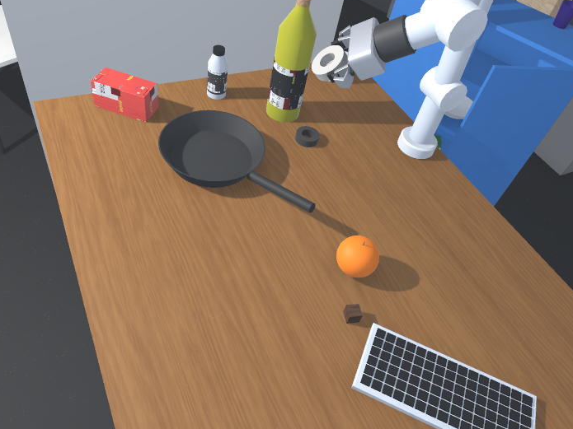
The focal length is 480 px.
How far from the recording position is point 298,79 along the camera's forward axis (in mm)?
1155

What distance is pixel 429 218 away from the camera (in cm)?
110.3

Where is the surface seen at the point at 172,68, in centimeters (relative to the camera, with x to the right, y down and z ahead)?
(-33.5, -43.0, 141.1)

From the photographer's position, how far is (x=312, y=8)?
1476 millimetres

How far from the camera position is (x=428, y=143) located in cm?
122.8

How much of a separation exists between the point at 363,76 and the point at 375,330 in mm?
459

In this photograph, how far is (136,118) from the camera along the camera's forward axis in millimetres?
1163

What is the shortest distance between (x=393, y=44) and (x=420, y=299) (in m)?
0.483

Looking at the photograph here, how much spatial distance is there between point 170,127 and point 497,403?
862 mm

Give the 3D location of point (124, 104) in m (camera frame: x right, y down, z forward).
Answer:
(-0.386, -0.263, 1.140)

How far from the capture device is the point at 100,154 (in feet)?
3.512

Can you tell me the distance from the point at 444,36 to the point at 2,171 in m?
2.104

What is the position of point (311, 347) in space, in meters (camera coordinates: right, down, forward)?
(0.043, 0.233, 0.850)

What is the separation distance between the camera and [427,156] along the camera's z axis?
1230 millimetres

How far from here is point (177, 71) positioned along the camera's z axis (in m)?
1.425

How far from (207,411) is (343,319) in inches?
11.53

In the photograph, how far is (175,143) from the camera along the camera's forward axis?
3.687 feet
